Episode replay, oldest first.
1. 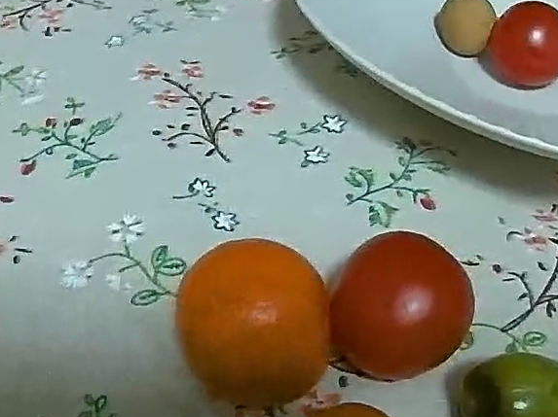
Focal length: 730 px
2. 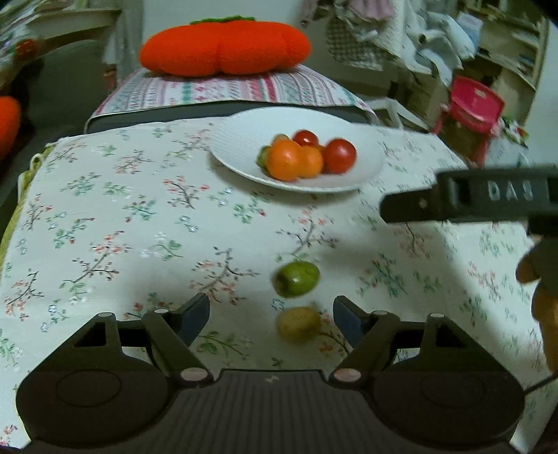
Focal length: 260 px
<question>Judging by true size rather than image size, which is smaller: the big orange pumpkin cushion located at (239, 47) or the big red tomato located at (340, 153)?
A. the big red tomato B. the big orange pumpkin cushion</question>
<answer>A. the big red tomato</answer>
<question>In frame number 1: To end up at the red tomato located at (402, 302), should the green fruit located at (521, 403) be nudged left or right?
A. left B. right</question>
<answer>A. left</answer>
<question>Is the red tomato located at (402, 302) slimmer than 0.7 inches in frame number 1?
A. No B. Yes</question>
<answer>A. No</answer>
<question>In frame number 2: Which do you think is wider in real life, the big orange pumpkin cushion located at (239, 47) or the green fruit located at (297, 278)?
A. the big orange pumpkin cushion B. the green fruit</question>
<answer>A. the big orange pumpkin cushion</answer>
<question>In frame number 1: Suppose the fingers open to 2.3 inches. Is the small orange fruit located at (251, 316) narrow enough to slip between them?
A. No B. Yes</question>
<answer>B. Yes</answer>
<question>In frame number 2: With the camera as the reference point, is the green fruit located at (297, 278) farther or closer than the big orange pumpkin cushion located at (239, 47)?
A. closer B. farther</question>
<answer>A. closer</answer>
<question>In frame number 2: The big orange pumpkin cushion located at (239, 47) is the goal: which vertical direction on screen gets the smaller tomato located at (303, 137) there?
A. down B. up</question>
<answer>B. up</answer>
